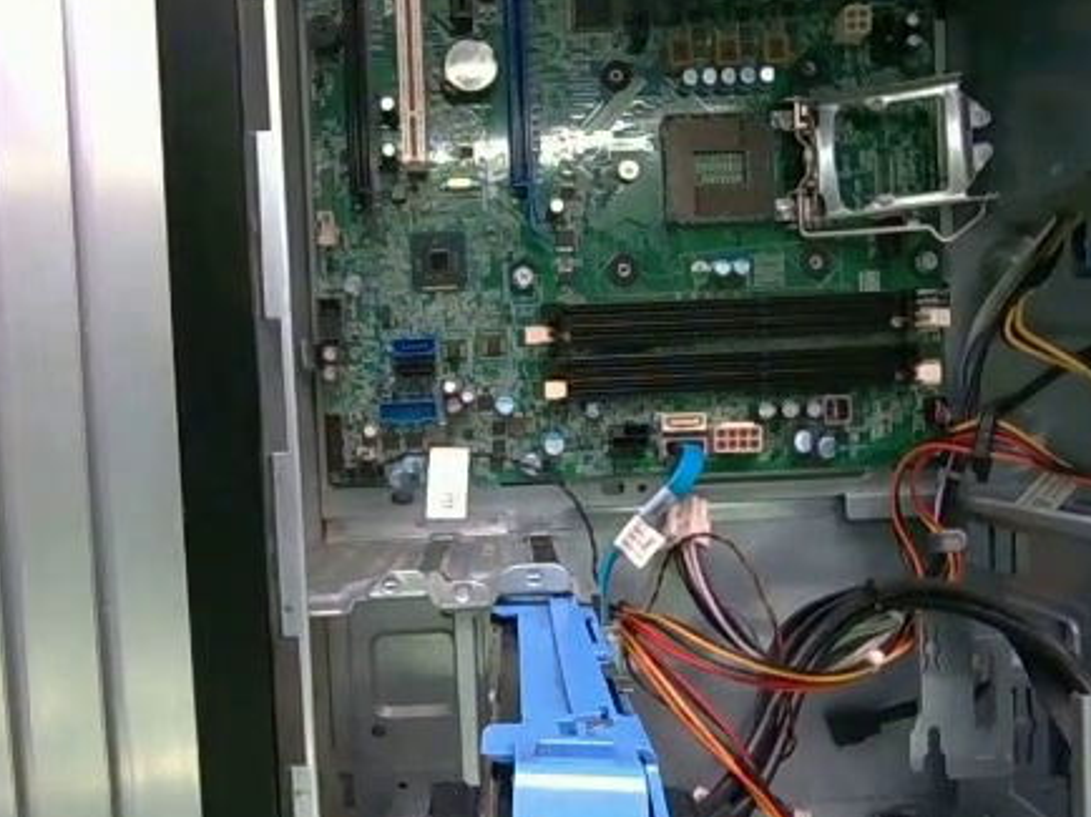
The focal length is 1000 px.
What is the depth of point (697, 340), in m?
0.38
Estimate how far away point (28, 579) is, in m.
0.41
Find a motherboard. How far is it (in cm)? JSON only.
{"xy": [589, 270], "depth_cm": 38.4}
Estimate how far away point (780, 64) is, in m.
0.38
